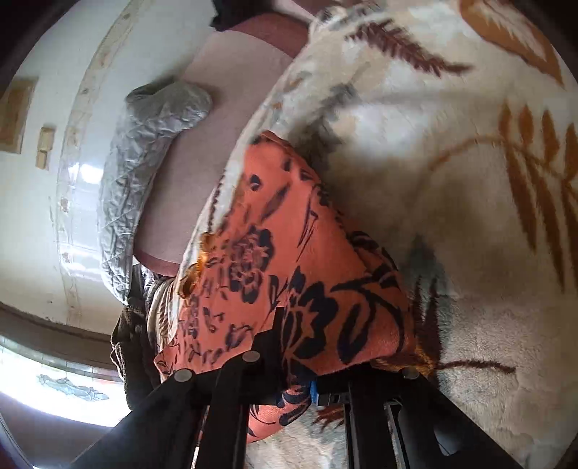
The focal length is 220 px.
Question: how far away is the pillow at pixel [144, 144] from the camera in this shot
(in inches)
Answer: 13.0 in.

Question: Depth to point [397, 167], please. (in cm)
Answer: 11.2 cm.

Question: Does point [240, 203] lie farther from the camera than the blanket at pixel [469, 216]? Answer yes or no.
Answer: Yes.

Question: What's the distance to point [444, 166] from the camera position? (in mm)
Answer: 83 mm.

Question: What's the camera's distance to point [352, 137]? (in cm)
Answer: 14.7 cm.

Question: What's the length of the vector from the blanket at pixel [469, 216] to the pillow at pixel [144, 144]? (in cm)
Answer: 49.9 cm.

